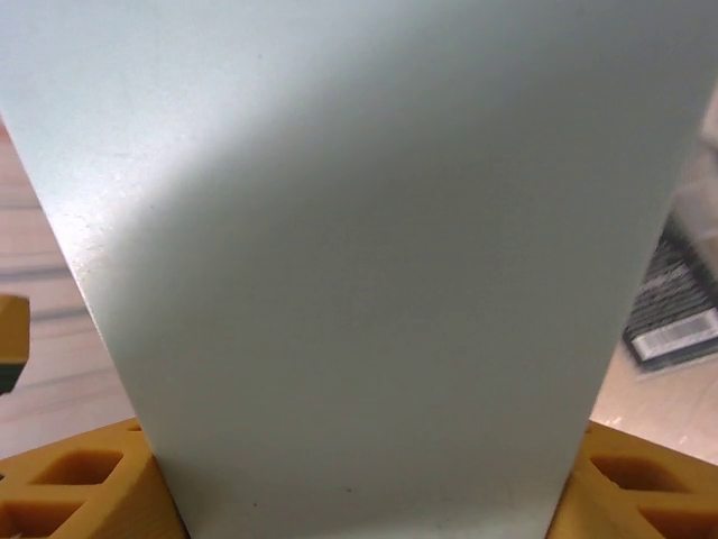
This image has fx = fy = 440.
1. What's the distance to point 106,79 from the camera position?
4.6 cm
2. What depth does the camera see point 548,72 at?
4.4 cm
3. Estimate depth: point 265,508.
7.0 cm
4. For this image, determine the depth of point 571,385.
5.8 cm
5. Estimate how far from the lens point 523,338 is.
5.6 cm
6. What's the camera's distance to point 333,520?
7.0 cm
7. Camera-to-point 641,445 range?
7.1 cm
